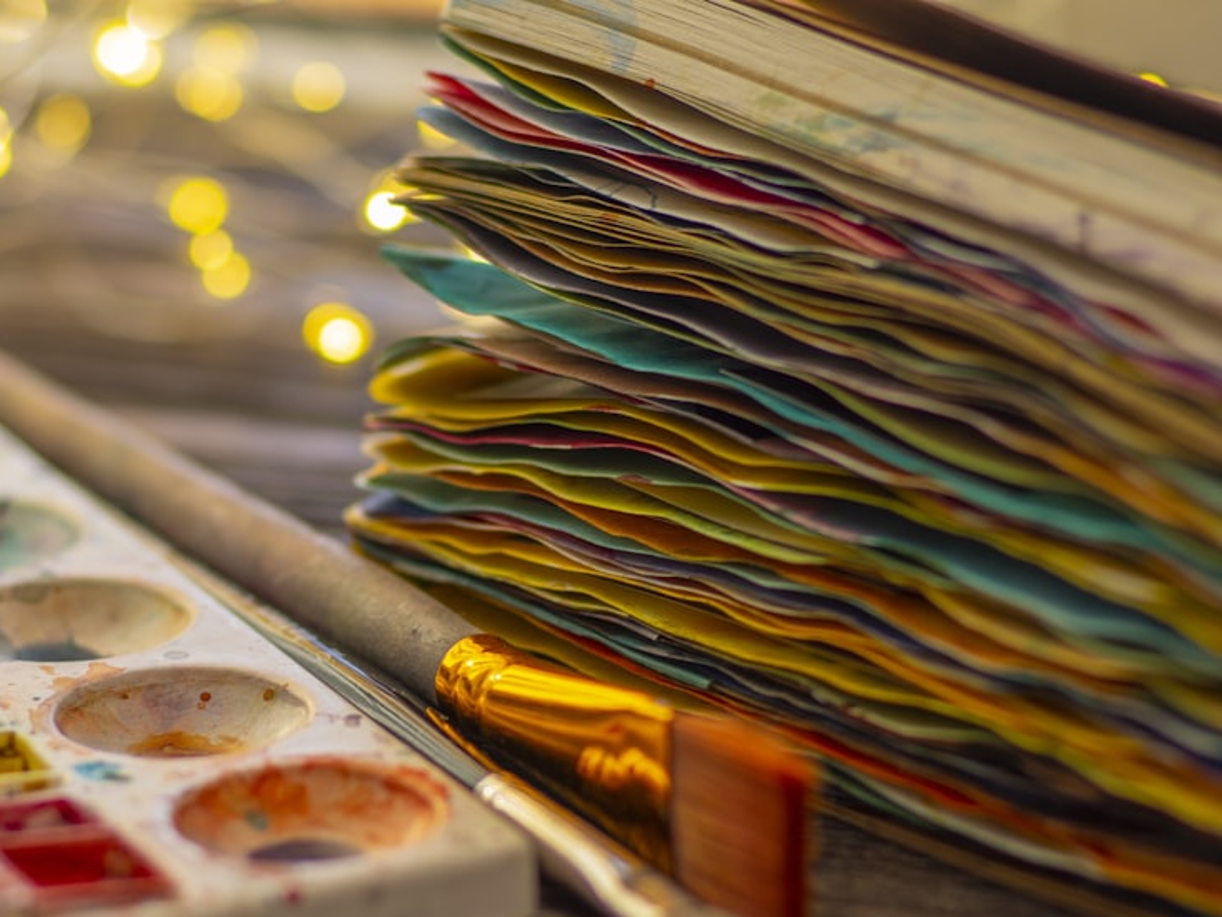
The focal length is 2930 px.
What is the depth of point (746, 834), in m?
0.29
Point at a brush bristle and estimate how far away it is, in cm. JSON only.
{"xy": [742, 821], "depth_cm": 29.3}
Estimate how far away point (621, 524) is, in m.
0.34
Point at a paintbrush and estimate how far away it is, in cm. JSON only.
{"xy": [399, 631], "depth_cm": 35.7}
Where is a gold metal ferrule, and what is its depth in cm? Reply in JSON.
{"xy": [565, 737], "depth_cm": 32.1}
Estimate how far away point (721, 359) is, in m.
0.33
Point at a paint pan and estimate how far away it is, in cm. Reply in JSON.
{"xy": [314, 809], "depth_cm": 32.0}
